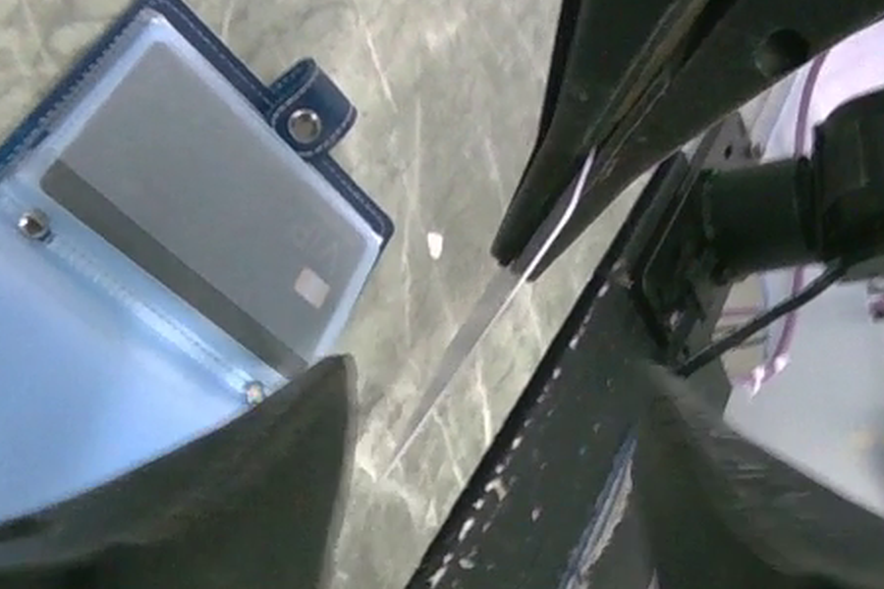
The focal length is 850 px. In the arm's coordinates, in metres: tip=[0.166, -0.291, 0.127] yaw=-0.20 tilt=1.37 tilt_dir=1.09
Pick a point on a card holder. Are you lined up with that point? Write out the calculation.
Card holder: at (126, 281)
Going straight down, the gripper lands at: (144, 431)
Gap right in the image ≈ -0.018 m
Gap up in the image ≈ 0.033 m
Image right, in the arm's axes = (cos(yaw), sin(yaw)) = (cos(-0.20), sin(-0.20)) = (0.980, -0.199)
Image up, in the arm's axes = (-sin(yaw), cos(yaw)) = (0.199, 0.980)
Move = gap right × image right + gap up × image up = -0.018 × (0.980, -0.199) + 0.033 × (0.199, 0.980) = (-0.011, 0.036) m
New position = tip + move = (0.166, -0.291) + (-0.011, 0.036) = (0.155, -0.255) m
Distance to move = √((-0.011)² + 0.036²) = 0.038 m
Lined up (within 0.02 m)? 0.038 ≥ 0.02, so no
